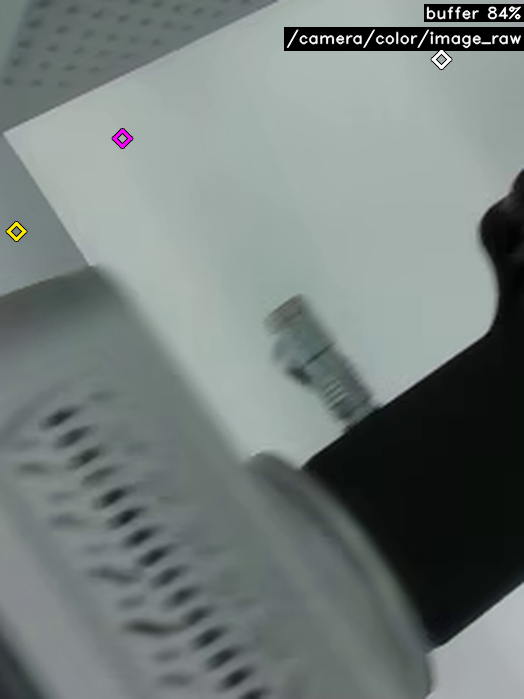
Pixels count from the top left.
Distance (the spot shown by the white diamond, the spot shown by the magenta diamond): 23.4 cm.
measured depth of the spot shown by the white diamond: 46.7 cm.
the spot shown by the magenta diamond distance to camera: 67.1 cm.
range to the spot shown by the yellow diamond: 80.4 cm.
